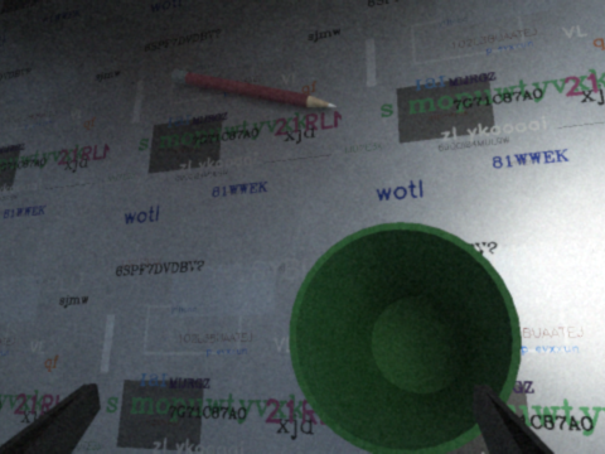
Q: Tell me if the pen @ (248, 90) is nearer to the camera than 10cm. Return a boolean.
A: False
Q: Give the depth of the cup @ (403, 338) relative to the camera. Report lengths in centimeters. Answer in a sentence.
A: The range from the camera to the cup @ (403, 338) is 27.1cm.
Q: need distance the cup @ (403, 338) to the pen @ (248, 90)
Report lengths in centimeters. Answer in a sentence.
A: The pen @ (248, 90) lies at a distance from the cup @ (403, 338) of about 21.1cm.
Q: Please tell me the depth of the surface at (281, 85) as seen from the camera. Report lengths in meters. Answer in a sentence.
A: In camera coordinates, the surface at (281, 85) has a depth of 0.353m.
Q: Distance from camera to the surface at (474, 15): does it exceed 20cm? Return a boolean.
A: True
